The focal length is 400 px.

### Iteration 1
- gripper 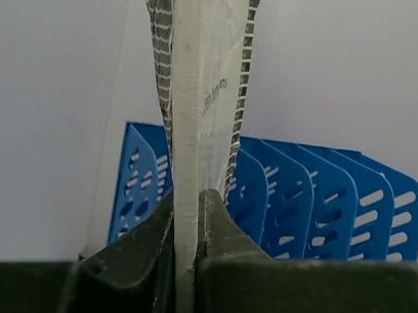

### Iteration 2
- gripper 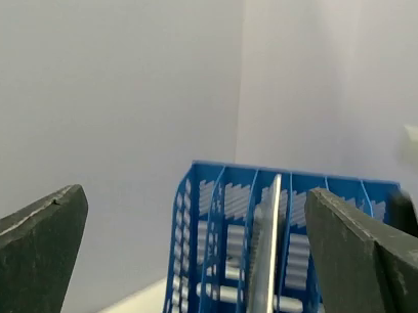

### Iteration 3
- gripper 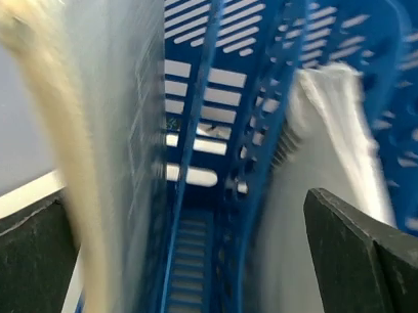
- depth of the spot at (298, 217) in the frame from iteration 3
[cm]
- 23.6 cm
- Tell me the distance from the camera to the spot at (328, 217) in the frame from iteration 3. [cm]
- 12.2 cm
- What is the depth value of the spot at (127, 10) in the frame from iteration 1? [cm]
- 66.0 cm
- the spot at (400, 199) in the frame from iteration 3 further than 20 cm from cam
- yes
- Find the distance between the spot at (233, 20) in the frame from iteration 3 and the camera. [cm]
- 33.5 cm
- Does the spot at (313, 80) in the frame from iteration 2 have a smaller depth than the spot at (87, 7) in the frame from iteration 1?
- no
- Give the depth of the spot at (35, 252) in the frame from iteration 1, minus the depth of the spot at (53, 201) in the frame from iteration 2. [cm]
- 45.0 cm
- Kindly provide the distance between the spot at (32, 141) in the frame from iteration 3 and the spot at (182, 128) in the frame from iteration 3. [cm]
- 20.0 cm
